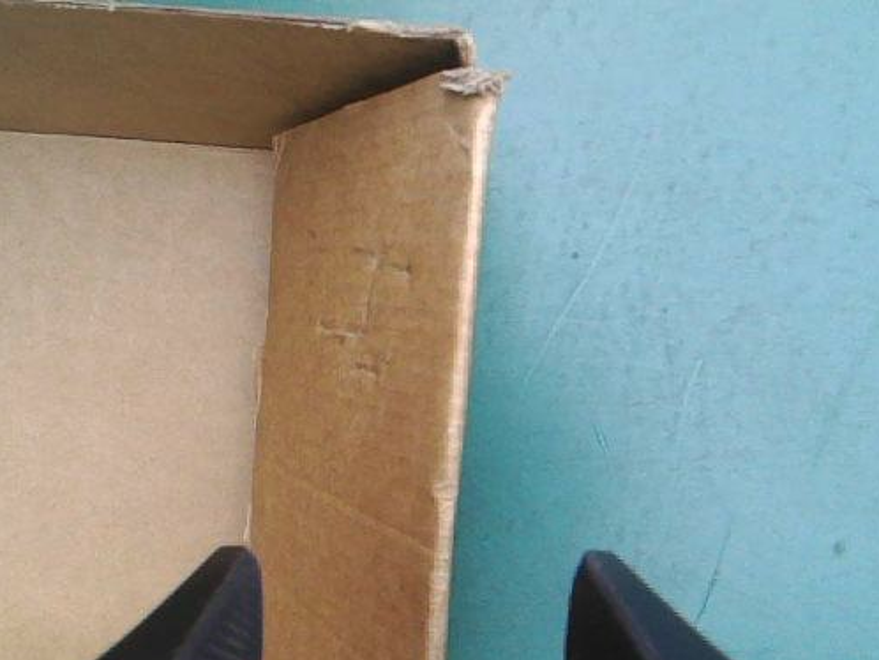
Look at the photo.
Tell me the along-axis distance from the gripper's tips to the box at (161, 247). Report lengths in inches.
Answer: 6.3 inches.
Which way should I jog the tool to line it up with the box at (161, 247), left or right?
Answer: Left.
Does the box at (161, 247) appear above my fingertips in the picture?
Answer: Yes.
